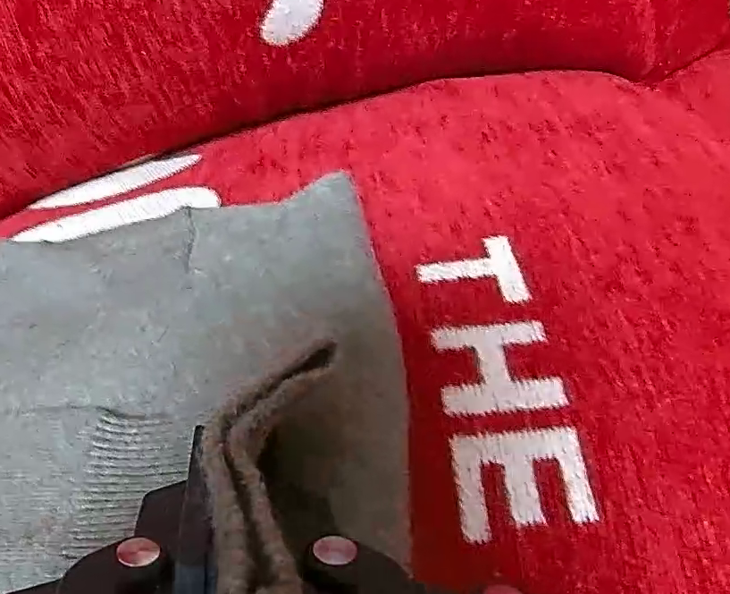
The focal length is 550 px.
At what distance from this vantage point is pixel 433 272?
17.9 cm

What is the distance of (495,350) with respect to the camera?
0.15 meters

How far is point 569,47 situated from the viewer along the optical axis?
267 millimetres

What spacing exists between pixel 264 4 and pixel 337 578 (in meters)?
0.22

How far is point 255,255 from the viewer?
17.1 cm

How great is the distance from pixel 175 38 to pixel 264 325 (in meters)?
0.14

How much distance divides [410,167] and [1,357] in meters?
0.18

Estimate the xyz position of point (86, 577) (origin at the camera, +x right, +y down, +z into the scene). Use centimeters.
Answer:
(-3.9, 4.2, 6.7)

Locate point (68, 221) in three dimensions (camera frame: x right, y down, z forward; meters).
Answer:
(-0.146, -0.039, 0.244)

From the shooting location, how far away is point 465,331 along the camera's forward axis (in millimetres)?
161

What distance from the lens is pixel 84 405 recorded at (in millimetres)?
145

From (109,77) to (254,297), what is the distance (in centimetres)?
14.0

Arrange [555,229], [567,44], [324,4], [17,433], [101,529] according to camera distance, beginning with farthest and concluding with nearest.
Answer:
[567,44] → [324,4] → [555,229] → [17,433] → [101,529]

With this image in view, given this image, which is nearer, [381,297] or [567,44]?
[381,297]

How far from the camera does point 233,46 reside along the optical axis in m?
0.22

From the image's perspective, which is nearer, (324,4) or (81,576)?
(81,576)

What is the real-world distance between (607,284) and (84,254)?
0.648 ft

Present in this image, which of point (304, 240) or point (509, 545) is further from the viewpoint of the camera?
point (304, 240)

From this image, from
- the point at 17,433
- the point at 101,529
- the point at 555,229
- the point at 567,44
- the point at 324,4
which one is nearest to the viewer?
the point at 101,529

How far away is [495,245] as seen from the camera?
183 millimetres

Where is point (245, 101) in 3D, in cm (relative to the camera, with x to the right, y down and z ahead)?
(-5.5, -9.6, 25.4)

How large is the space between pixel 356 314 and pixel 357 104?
16.6 cm

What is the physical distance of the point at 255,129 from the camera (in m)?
0.28
